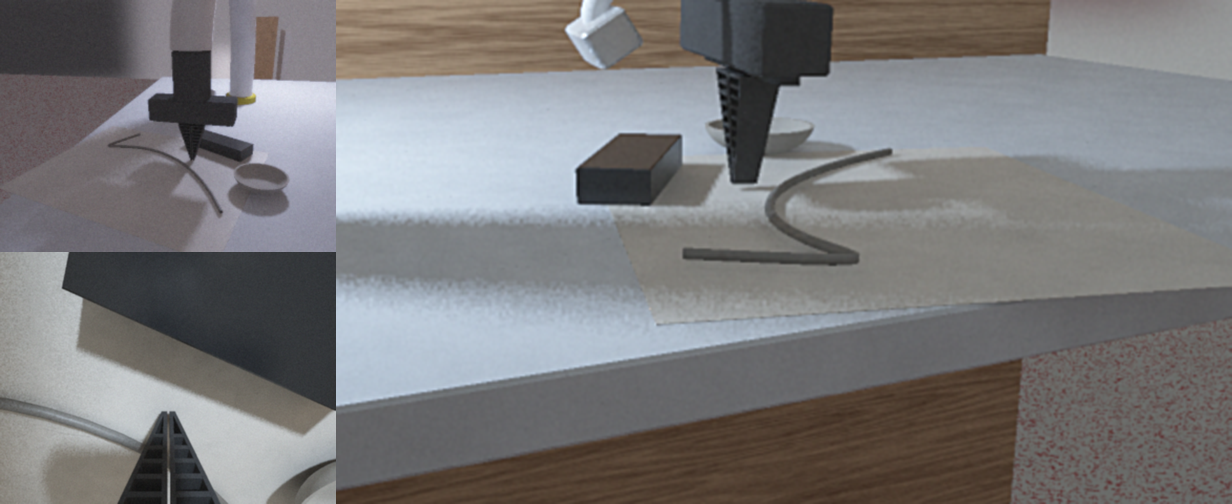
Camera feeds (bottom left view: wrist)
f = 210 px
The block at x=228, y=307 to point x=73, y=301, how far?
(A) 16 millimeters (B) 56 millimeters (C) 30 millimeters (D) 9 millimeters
(B)
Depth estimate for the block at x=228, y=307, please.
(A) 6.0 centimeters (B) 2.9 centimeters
(A)
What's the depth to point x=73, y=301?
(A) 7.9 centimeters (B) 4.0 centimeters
(A)
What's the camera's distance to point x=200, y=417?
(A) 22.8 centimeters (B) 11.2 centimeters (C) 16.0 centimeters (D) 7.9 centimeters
(B)
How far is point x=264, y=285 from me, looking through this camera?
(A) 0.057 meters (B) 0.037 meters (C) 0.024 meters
(A)
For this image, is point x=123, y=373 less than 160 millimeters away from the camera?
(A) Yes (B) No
(A)
